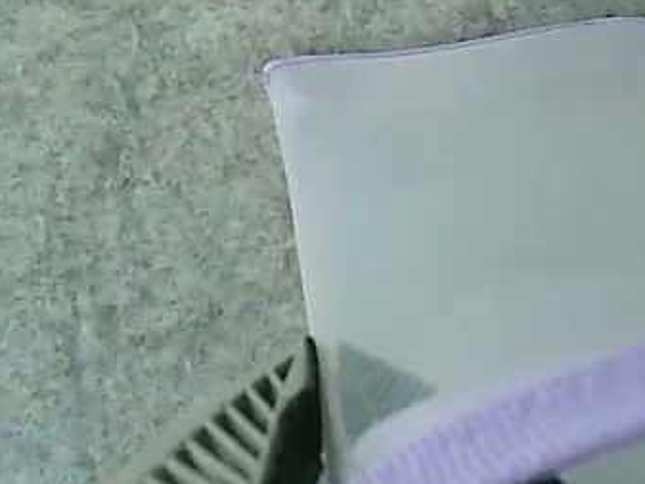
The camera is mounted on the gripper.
Along the camera's viewing axis, point <485, 54> is 26.8 cm out.
The range from the camera to point <268, 205> is 28.2 cm.
The depth of point <48, 85> is 29.7 cm.
Point <272, 245> appears at a camera distance of 27.9 cm.
In camera coordinates, point <244, 203> has a depth of 28.3 cm.
The z-distance from the camera to point <134, 50> is 29.6 cm.
The distance from the camera to point <508, 14> is 28.3 cm.
